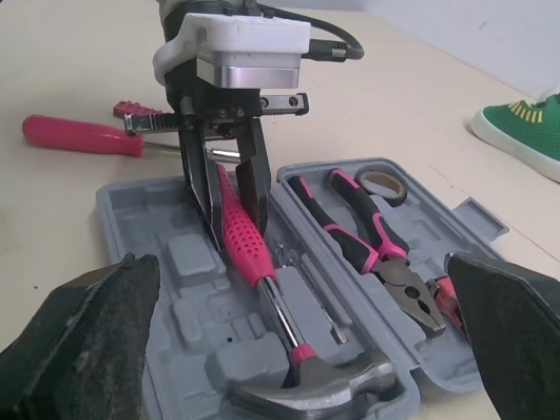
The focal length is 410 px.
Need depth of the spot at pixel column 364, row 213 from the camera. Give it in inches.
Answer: 11.9 inches
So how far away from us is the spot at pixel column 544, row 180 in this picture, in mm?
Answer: 449 millimeters
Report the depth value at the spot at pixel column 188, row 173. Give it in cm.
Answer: 24.7 centimeters
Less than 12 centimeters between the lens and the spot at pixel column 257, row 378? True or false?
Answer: False
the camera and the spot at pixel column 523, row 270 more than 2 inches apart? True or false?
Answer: True
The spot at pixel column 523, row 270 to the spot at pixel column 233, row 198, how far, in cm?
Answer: 20.8 centimeters
